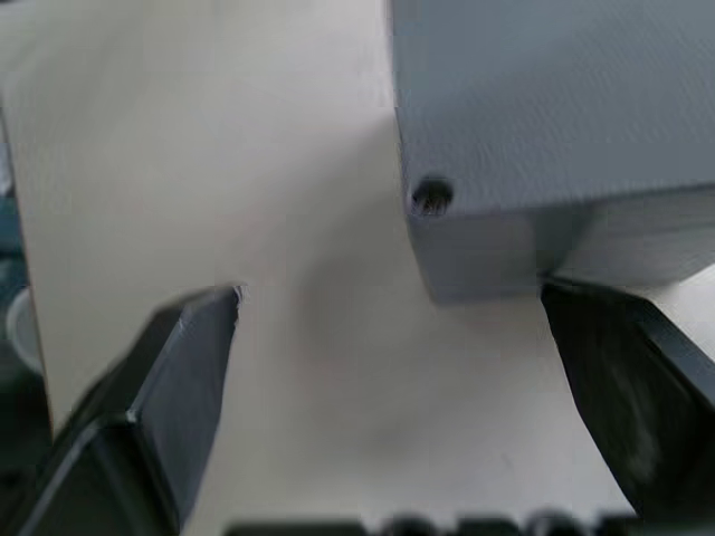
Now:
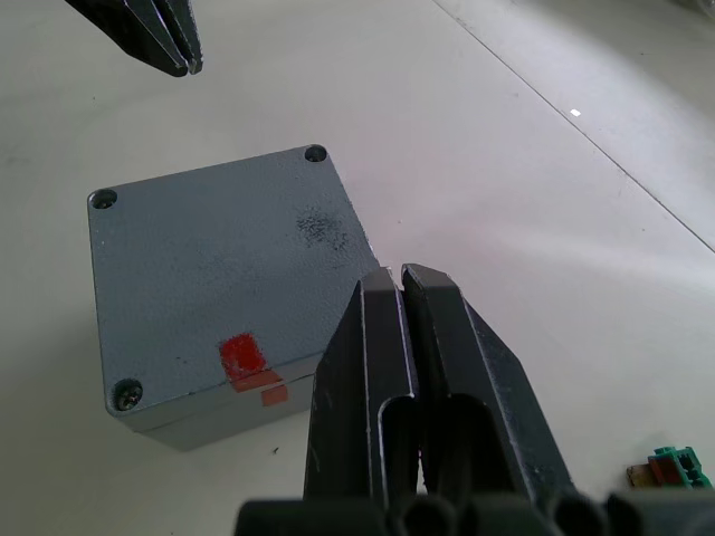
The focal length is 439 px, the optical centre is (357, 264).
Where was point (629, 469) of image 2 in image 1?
out of view
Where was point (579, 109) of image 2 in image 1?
out of view
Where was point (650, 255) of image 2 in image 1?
out of view
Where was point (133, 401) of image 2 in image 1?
moved
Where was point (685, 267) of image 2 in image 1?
out of view
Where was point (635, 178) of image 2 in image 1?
out of view
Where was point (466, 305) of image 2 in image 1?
on the gripper
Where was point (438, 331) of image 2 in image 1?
on the gripper
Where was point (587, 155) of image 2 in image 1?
out of view
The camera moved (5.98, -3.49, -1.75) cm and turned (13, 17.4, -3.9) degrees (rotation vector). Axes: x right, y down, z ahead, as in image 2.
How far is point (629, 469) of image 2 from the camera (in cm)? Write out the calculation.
In image 1: out of view, so can't triangulate
Depth by eye ≈ 14.7 cm
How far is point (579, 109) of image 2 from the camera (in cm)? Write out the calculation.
In image 1: out of view, so can't triangulate
Depth by eye ≈ 25.6 cm
